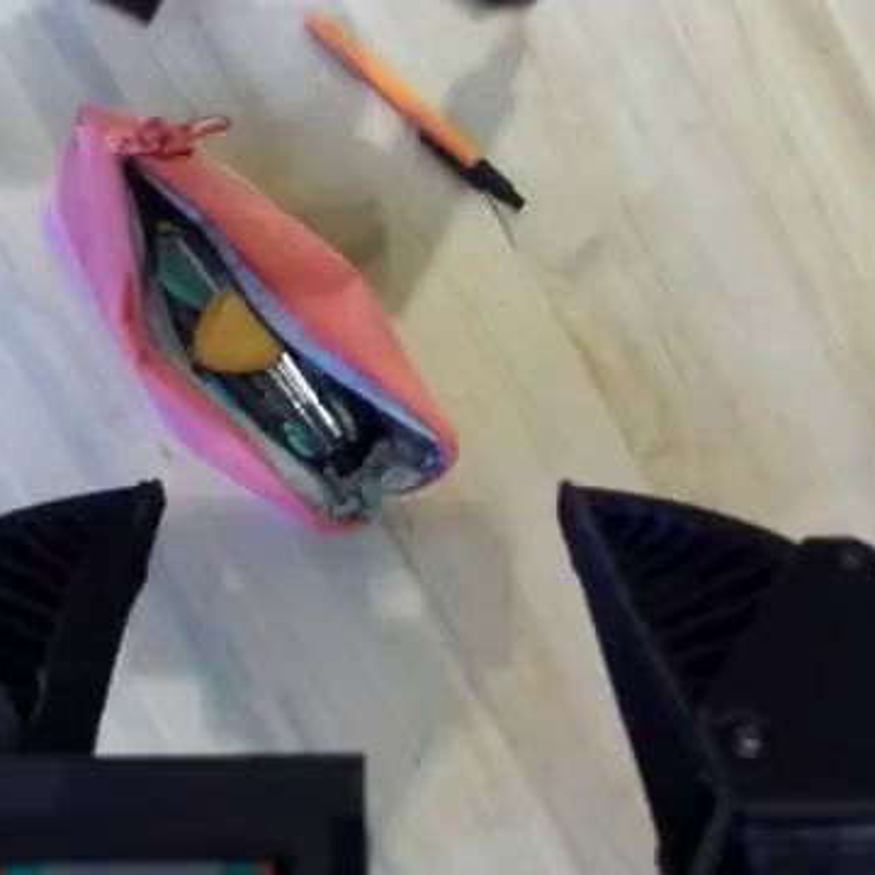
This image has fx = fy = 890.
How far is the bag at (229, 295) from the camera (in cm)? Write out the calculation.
Physical size ~ 20.9 cm
Endpoints: (113, 111), (371, 517)
Apparent size = sqrt((371 - 113)**2 + (517 - 111)**2) = 481 px
Depth = focal length * physical size / apparent size = 890 * 20.9 / 481 = 38.7 cm
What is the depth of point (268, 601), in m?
0.447
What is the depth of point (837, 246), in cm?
49.6
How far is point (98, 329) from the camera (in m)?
0.436
